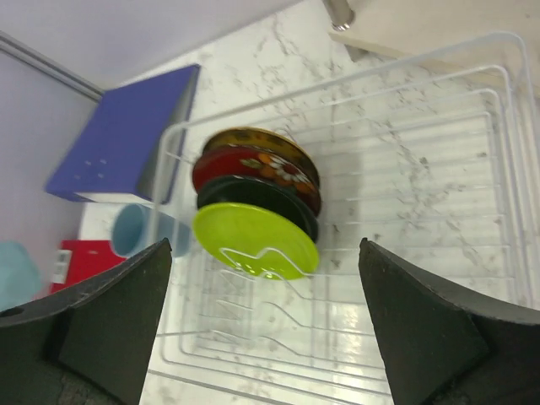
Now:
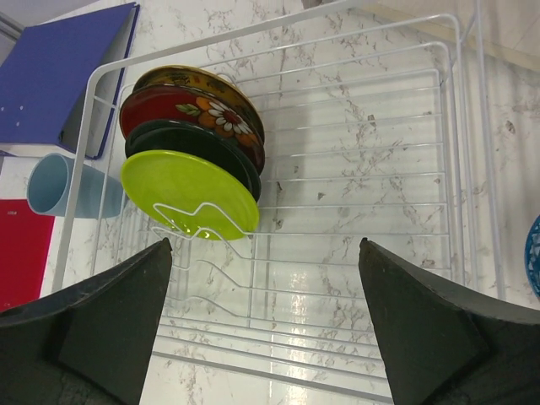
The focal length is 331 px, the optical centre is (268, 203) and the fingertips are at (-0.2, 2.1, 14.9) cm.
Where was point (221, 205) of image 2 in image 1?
[282, 248]
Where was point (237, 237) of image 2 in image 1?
[296, 277]
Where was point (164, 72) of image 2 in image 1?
[229, 133]
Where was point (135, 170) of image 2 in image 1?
[205, 221]
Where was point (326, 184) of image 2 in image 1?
[382, 226]
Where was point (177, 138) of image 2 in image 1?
[241, 191]
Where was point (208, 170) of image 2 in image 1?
[269, 218]
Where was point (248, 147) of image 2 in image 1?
[305, 194]
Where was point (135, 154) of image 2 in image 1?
[205, 207]
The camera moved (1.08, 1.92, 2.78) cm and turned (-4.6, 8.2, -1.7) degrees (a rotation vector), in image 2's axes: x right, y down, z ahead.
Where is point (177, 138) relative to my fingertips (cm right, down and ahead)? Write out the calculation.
Same point in image 1: (241, 191)
Lens distortion: small
Corrected for the turn = (241, 191) rotated by (4.6, -8.2, 1.7) degrees = (193, 162)
Disparity in y = 162 - 138 = 24 px
Pixels from centre = 162 - 203 = -41 px
Depth = (focal length × move down - pixels from centre × move ahead) / disparity = (331 × 1.92 - (-41) × 2.78) / 24 = (635.52 - (-113.98)) / 24 = 749.5 / 24 = 31.2 cm
Right of the camera = (x - centre x) × depth / focal length = (177 - 268) × 31.2 / 331 = -8.6 cm
Down from the camera = (y - centre y) × depth / focal length = (138 - 203) × 31.2 / 331 = -6.1 cm
From the fingertips = (right, down, depth) - fingertips = (-8.6, -6.1, 31.2) - (-0.2, 2.1, 14.9) = (-8.4, -8.2, 16.3) cm
Between the fingers? no
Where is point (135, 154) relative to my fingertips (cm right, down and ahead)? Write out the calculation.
Same point in image 1: (205, 207)
Lens distortion: small
Corrected for the turn = (205, 207) rotated by (4.6, -8.2, 1.7) degrees = (154, 177)
Disparity in y = 177 - 154 = 23 px
Pixels from centre = 177 - 203 = -26 px
Depth = (focal length × move down - pixels from centre × move ahead) / disparity = (331 × 1.92 - (-26) × 2.78) / 23 = (635.52 - (-72.28)) / 23 = 707.8 / 23 = 30.8 cm
Right of the camera = (x - centre x) × depth / focal length = (135 - 268) × 30.8 / 331 = -12.4 cm
Down from the camera = (y - centre y) × depth / focal length = (154 - 203) × 30.8 / 331 = -4.6 cm
From the fingertips = (right, down, depth) - fingertips = (-12.4, -4.6, 30.8) - (-0.2, 2.1, 14.9) = (-12.2, -6.7, 15.9) cm
Between the fingers? no
